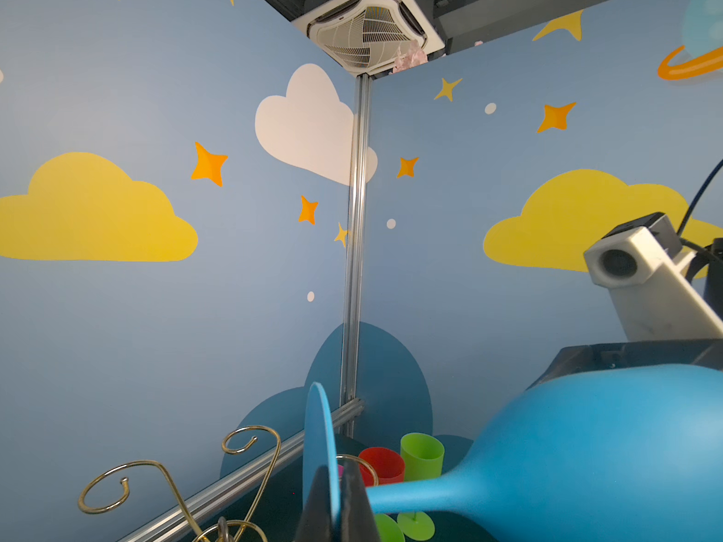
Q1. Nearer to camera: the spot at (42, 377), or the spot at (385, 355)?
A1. spot at (42, 377)

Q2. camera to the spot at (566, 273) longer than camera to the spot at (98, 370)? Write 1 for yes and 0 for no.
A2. 1

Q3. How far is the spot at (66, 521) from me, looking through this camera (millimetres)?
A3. 363

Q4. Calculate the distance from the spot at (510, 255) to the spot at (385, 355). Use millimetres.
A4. 389

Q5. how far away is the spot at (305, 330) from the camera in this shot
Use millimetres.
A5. 760

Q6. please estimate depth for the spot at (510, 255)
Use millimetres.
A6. 694

